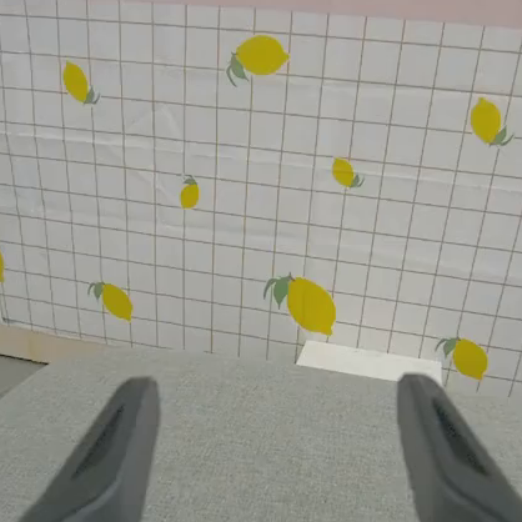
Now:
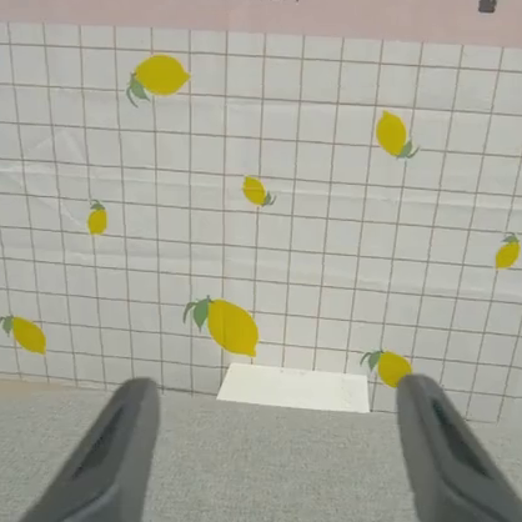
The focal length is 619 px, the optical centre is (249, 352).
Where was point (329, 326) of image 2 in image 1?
[406, 310]
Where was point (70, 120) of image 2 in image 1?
[171, 97]
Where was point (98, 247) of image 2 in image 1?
[188, 221]
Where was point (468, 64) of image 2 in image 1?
out of view
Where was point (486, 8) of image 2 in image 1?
out of view
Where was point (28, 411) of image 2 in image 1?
[134, 362]
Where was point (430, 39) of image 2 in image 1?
out of view
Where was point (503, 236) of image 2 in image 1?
out of view
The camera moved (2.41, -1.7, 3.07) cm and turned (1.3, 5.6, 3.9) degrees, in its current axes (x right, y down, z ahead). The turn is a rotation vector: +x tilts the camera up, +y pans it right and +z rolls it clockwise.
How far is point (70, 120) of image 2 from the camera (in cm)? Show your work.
Match in image 1: (171, 97)
Lens distortion: small
Without the rotation = (171, 97) rotated by (-1.3, -5.6, -3.9) degrees = (93, 117)
Shift in x = 93 - 70 = 23 px
Pixels from centre = 93 - 249 = -156 px
Depth = (focal length * move right - pixels from centre * move ahead) / shift = (619 * 2.41 - (-156) * 3.07) / 23 = (1491.79 - (-478.92)) / 23 = 1970.71 / 23 = 85.7 cm
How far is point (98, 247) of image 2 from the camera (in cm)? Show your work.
Match in image 1: (188, 221)
Lens distortion: small
Without the rotation = (188, 221) rotated by (-1.3, -5.6, -3.9) degrees = (118, 240)
Shift in x = 118 - 98 = 20 px
Pixels from centre = 118 - 249 = -131 px
Depth = (focal length * move right - pixels from centre * move ahead) / shift = (619 * 2.41 - (-131) * 3.07) / 20 = (1491.79 - (-402.17)) / 20 = 1893.96 / 20 = 94.7 cm
